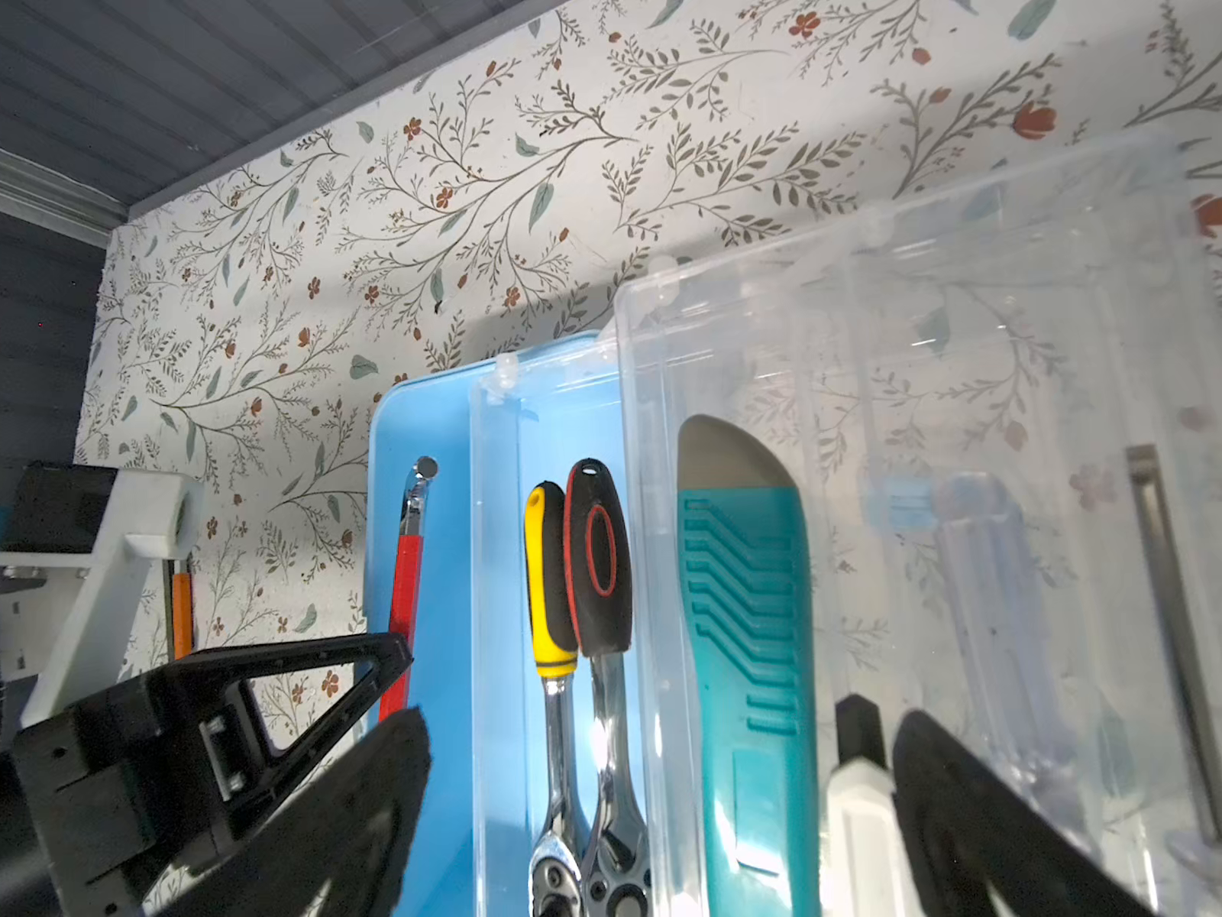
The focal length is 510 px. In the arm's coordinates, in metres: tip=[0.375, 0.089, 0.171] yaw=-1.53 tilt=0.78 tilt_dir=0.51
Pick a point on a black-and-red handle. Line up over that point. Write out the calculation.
Black-and-red handle: pixel (596, 545)
Spot straight below the gripper: (714, 694)
Gap right in the picture ≈ -0.053 m
Gap up in the picture ≈ 0.035 m
Picture right, in the arm's axes = (cos(yaw), sin(yaw)) = (cos(-1.53), sin(-1.53)) = (0.041, -0.999)
Picture up, in the arm's axes = (-sin(yaw), cos(yaw)) = (0.999, 0.041)
Move = gap right × picture right + gap up × picture up = -0.053 × (0.041, -0.999) + 0.035 × (0.999, 0.041) = (0.033, 0.054) m
New position = tip + move = (0.375, 0.089) + (0.033, 0.054) = (0.408, 0.143) m
Distance to move = √(0.033² + 0.054²) = 0.063 m
Lined up already (within 0.02 m)? 0.063 ≥ 0.02, so no
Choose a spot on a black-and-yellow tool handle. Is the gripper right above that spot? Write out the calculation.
Black-and-yellow tool handle: pixel (556, 644)
Spot straight below the gripper: (714, 694)
Gap right in the picture ≈ -0.070 m
Gap up in the picture ≈ 0.003 m
Picture right, in the arm's axes = (cos(yaw), sin(yaw)) = (cos(-1.53), sin(-1.53)) = (0.041, -0.999)
Picture up, in the arm's axes = (-sin(yaw), cos(yaw)) = (0.999, 0.041)
Move = gap right × picture right + gap up × picture up = -0.070 × (0.041, -0.999) + 0.003 × (0.999, 0.041) = (0.000, 0.070) m
New position = tip + move = (0.375, 0.089) + (0.000, 0.070) = (0.375, 0.159) m
Distance to move = √(0.000² + 0.070²) = 0.070 m
Lined up (within 0.02 m)? 0.070 ≥ 0.02, so no
